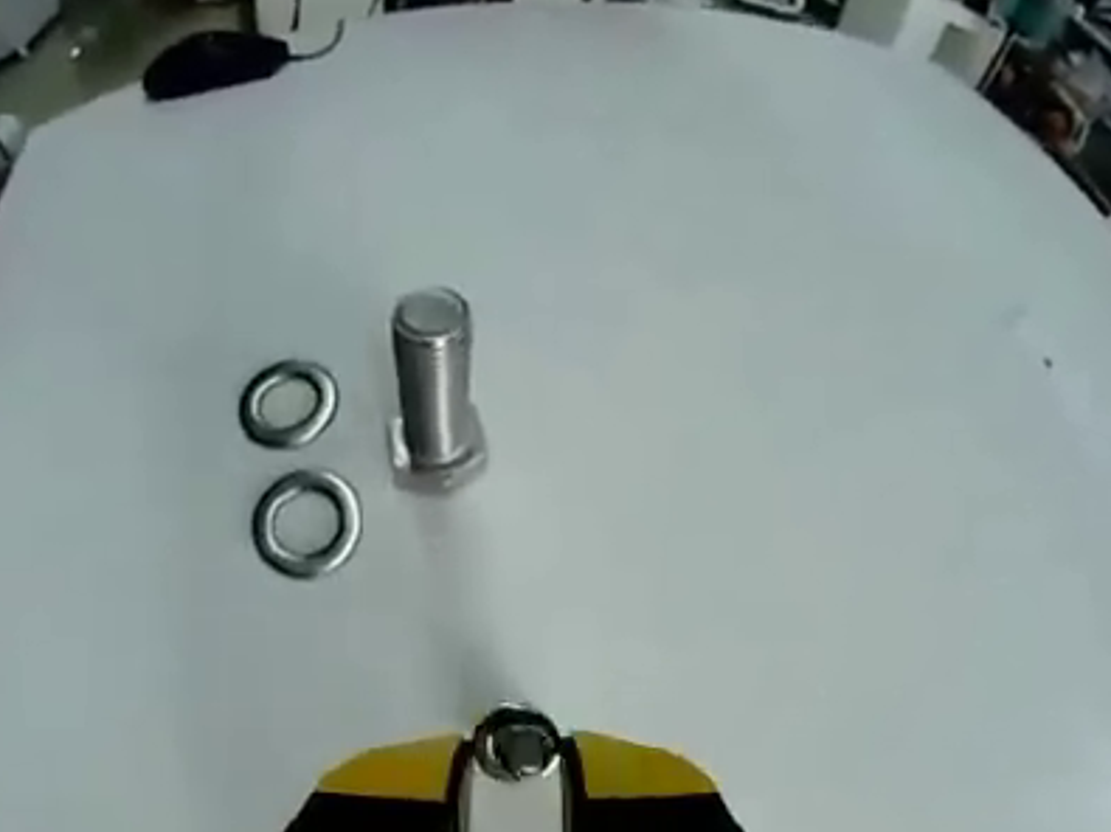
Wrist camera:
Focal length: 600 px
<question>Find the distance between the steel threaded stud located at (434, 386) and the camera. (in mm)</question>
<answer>148 mm from the camera.</answer>
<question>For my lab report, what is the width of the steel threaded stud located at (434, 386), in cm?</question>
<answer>Approximately 1.9 cm.</answer>
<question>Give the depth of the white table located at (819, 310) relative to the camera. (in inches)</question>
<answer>Maybe 9.5 in.</answer>
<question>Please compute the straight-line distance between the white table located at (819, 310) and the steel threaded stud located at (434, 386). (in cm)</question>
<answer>20.0 cm or so.</answer>
